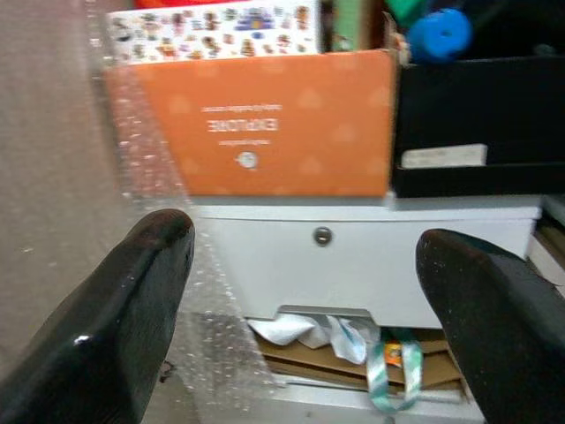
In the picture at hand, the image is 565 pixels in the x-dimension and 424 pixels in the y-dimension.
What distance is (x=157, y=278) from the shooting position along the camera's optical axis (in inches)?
2.84

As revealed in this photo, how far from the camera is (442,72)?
0.968 ft

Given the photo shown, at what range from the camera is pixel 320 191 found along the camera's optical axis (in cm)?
36.6

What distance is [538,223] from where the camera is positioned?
366mm

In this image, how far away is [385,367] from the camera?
490mm

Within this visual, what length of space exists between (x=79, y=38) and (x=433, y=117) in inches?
12.80

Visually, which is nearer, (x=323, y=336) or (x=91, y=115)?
(x=91, y=115)

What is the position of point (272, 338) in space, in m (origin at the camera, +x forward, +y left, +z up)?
(0.475, 0.018, -0.168)

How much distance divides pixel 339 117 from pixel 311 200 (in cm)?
9.0

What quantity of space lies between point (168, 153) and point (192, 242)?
0.289 metres

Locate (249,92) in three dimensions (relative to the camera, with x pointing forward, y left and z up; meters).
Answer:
(0.332, 0.033, 0.110)

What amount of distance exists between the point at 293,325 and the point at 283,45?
33.3 cm

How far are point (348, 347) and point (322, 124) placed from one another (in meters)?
0.306

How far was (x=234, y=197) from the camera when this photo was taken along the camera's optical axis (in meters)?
0.386

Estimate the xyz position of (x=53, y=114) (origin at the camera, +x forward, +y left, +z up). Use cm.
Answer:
(29.5, 19.1, 8.0)

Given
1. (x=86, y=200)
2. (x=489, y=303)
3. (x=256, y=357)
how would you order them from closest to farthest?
(x=489, y=303) → (x=86, y=200) → (x=256, y=357)

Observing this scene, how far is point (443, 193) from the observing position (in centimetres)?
34.6

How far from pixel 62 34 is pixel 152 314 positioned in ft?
1.098

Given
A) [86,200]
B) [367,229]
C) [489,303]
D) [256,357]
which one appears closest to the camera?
[489,303]

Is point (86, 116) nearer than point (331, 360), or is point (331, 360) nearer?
point (86, 116)

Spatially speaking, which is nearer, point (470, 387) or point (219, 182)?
point (470, 387)

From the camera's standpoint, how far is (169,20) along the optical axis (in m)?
0.342

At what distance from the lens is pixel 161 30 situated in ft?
1.131
